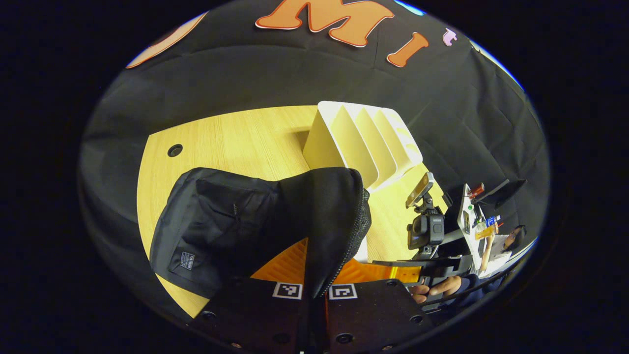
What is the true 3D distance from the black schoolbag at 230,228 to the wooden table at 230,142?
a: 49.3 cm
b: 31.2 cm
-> b
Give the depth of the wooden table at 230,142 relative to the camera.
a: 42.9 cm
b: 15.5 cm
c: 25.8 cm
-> a
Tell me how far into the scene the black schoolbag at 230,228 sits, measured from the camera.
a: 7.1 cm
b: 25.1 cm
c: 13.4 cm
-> b
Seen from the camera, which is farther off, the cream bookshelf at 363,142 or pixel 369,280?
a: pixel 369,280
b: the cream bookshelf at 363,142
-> b
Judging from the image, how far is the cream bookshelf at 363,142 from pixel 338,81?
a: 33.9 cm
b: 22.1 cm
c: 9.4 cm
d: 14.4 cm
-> a
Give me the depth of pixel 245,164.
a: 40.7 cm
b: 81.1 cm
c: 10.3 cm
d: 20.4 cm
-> a
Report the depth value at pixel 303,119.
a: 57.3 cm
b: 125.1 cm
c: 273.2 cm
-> a
